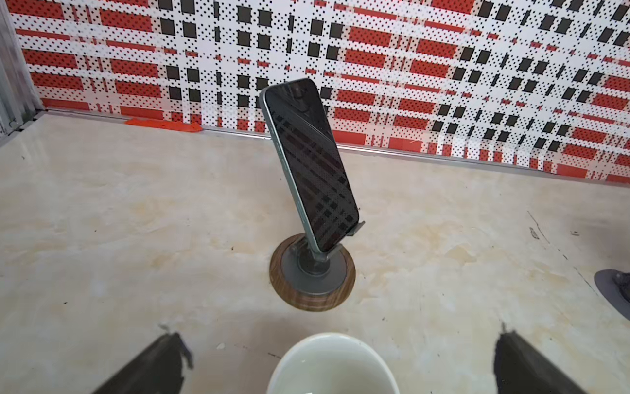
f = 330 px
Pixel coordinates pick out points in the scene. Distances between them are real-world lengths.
How far is the spot at [73, 124] to the spot at [479, 226]? Roughly is fine. Answer: roughly 24 in
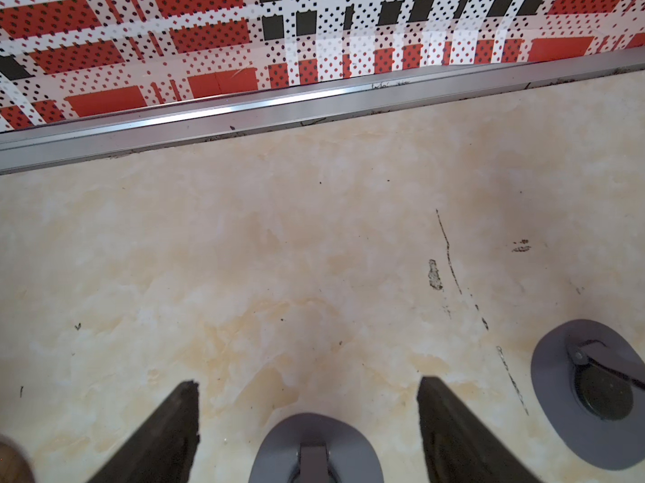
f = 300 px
How far is the spot at [580, 419] to the spot at [188, 10]? Roughly is fine. Answer: roughly 16 in
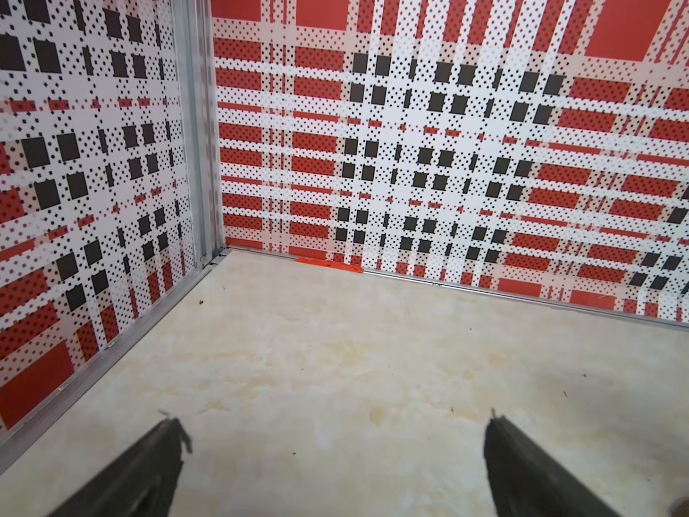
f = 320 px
How far is the spot at [190, 81] to the spot at [657, 4]? Roughly is fine. Answer: roughly 22 in
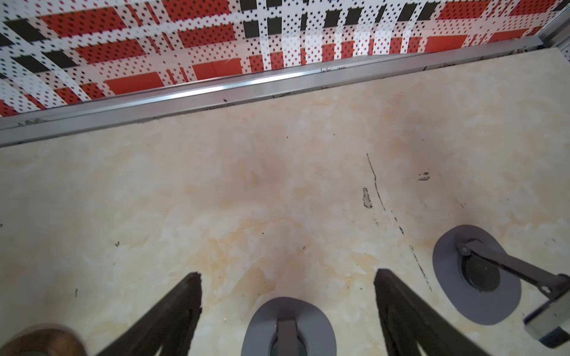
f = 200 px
How far is the spot at [67, 86] to the spot at [204, 100]? Roughly is fine. Answer: roughly 7 in
